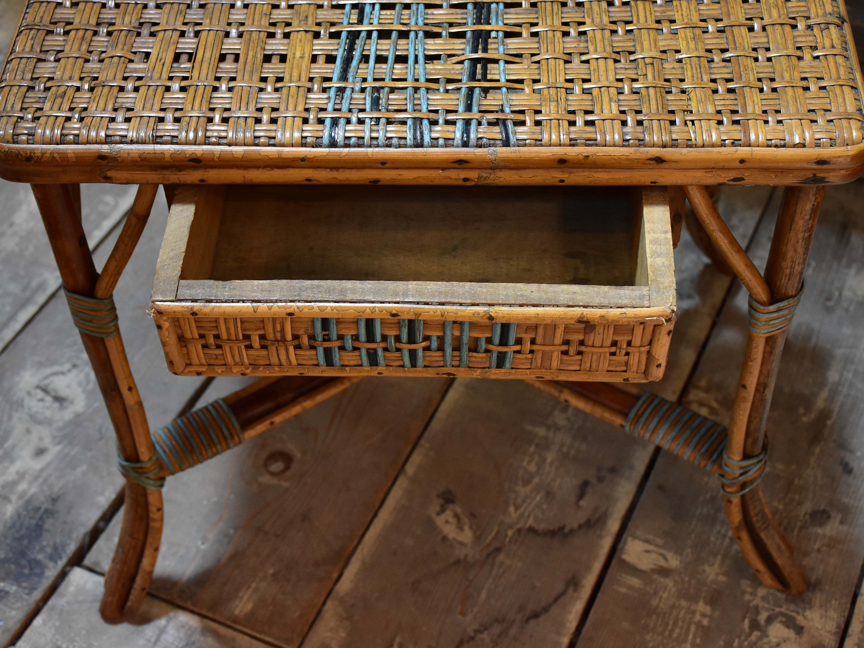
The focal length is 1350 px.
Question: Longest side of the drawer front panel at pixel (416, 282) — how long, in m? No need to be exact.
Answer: 0.40 m, roughly.

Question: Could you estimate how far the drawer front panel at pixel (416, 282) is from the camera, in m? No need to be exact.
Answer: Around 1.01 m.

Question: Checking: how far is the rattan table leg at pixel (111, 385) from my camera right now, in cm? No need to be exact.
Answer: Roughly 119 cm from the viewpoint.

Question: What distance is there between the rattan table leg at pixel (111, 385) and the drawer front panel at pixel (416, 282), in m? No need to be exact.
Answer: About 0.33 m.

